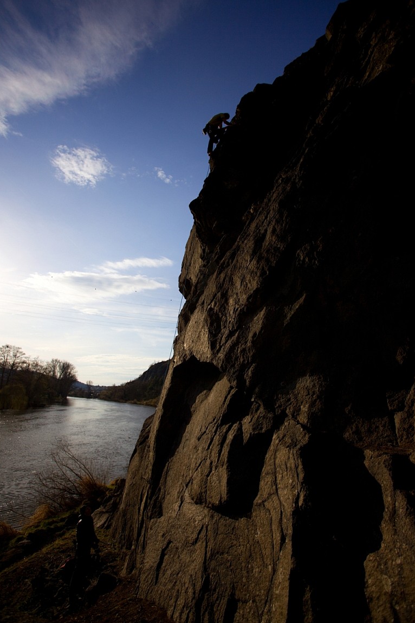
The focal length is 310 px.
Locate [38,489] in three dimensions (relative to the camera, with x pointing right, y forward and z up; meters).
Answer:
(-8.75, 16.20, -9.21)

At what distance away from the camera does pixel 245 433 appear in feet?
20.4

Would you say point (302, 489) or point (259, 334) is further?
point (259, 334)

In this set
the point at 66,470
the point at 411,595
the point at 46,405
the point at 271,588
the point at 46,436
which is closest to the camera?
the point at 411,595

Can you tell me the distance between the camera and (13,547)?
1025 centimetres

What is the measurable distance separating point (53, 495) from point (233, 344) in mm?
12915

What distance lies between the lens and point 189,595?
5.66 m

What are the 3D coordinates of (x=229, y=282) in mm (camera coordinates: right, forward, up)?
(567, 7834, 726)

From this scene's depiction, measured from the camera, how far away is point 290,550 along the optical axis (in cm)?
459

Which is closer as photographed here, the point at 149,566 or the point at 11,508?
the point at 149,566

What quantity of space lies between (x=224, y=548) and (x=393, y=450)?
11.1 feet

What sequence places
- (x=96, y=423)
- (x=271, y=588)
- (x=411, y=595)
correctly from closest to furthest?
(x=411, y=595) < (x=271, y=588) < (x=96, y=423)

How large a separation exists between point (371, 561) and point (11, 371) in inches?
3552

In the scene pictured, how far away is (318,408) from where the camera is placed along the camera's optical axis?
5673mm

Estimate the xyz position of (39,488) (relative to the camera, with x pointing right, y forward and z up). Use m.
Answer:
(-8.90, 16.57, -9.34)

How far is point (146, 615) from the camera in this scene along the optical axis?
6091mm

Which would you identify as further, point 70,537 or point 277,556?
point 70,537

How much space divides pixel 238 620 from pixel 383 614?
228 centimetres

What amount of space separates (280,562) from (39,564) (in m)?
8.21

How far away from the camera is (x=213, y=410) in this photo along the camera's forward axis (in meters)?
7.24

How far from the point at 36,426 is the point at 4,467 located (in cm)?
1768

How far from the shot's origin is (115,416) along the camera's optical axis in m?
54.3

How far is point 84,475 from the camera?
17282mm
